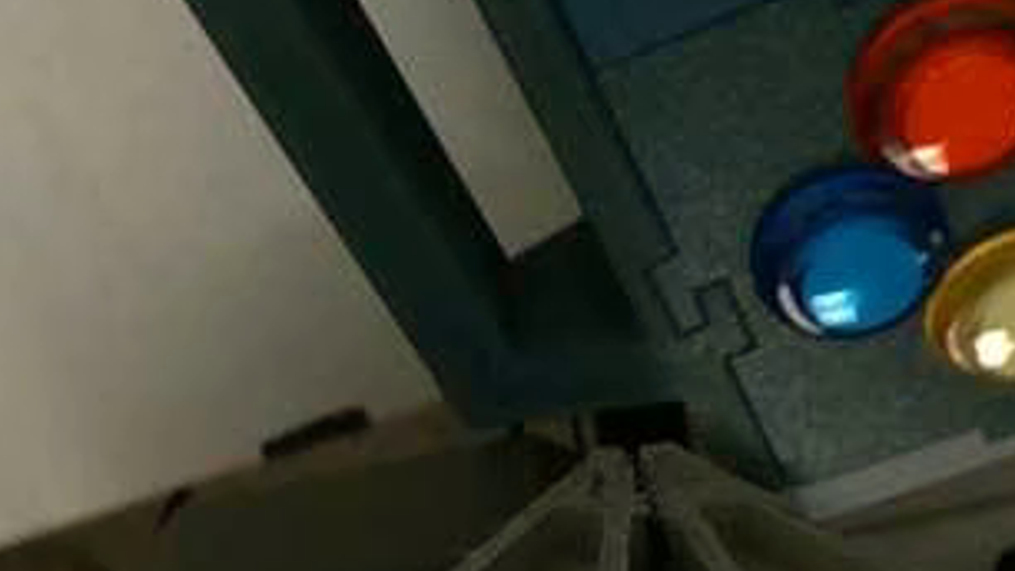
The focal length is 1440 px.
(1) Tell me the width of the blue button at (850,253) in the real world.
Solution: around 32 millimeters
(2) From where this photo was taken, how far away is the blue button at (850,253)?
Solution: around 229 millimeters
